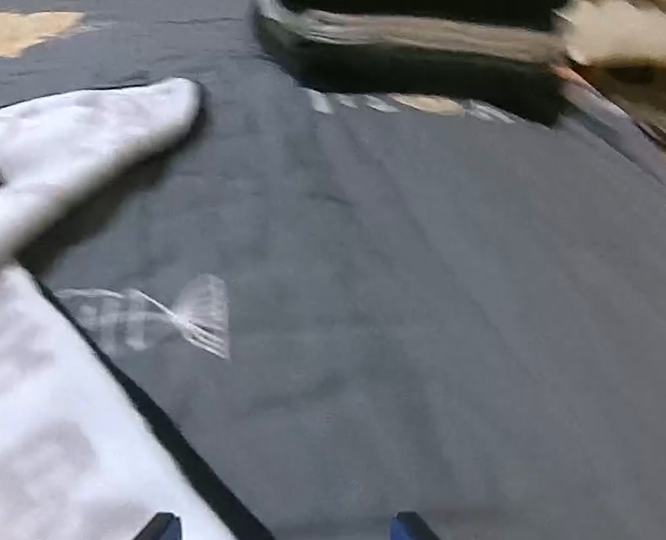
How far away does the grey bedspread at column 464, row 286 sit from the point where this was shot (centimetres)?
I'd estimate 31.8cm.
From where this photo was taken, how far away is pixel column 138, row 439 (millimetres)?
Roughly 208mm.
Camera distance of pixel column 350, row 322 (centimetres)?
That's 28.4cm.
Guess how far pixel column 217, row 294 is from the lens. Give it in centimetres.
Close to 29.0cm.
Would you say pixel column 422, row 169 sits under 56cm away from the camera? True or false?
True.
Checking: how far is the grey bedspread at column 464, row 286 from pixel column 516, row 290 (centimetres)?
Just about 3.0cm.
